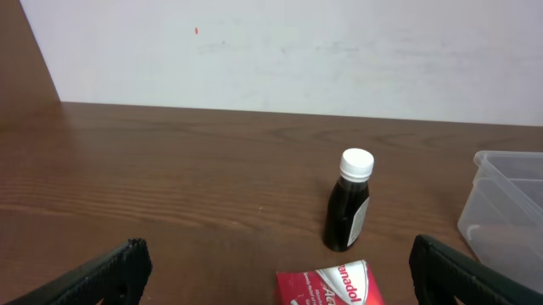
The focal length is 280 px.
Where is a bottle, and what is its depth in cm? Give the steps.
Pixel: (351, 203)
Edge pixels: (330, 195), (367, 204)
Apparent size = √((367 - 330)² + (204 - 195)²) = 38 px
Physical size ≈ 3.8 cm
Distance from the camera = focal length · physical size / apparent size = 280 · 3.8 / 38 = 28.0 cm
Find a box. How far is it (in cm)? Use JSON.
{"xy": [330, 286], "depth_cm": 22.8}
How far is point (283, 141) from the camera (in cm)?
50.8
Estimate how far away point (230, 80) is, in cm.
58.1
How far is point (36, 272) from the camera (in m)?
0.272
